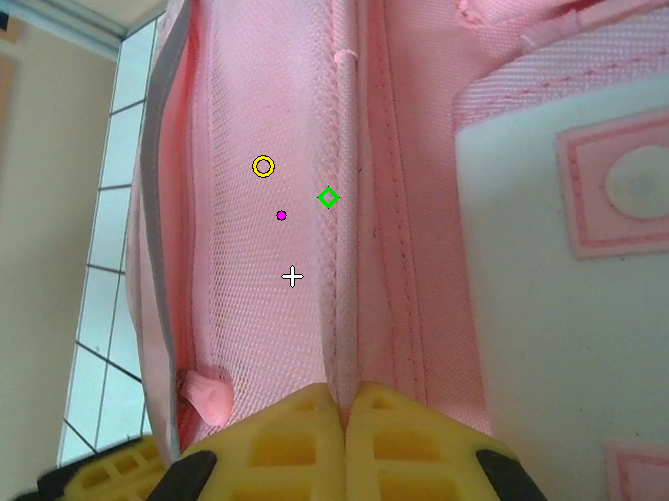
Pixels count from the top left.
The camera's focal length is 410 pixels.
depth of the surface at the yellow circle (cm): 12.9
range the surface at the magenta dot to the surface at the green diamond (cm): 3.2
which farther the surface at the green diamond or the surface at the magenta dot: surface at the magenta dot
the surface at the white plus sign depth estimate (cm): 11.9
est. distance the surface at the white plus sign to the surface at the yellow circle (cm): 3.6
